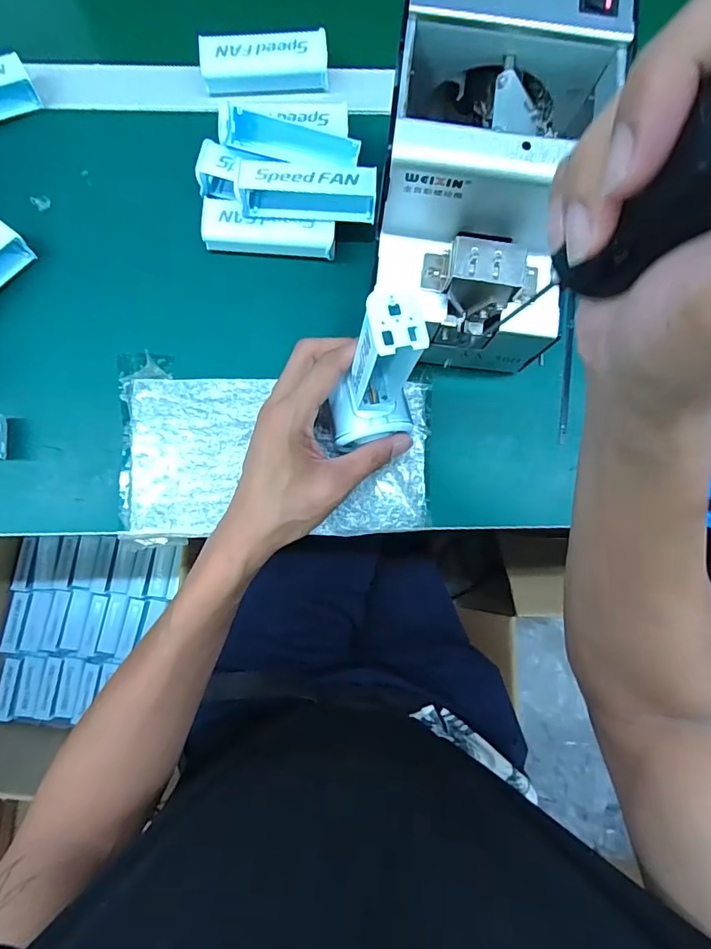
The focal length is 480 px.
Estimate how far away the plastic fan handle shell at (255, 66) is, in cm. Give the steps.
Edge pixels: (199, 68), (328, 60)
True size ≈ 10.4 cm
Apparent size = √((328 − 199)² + (68 − 60)²) = 129 px
Depth = focal length × true size / apparent size = 480 × 10.4 / 129 = 38.7 cm
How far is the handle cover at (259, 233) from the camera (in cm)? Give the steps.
Edge pixels: (201, 223), (335, 238)
True size ≈ 10.5 cm
Apparent size = √((335 − 201)² + (238 − 223)²) = 135 px
Depth = focal length × true size / apparent size = 480 × 10.5 / 135 = 37.3 cm
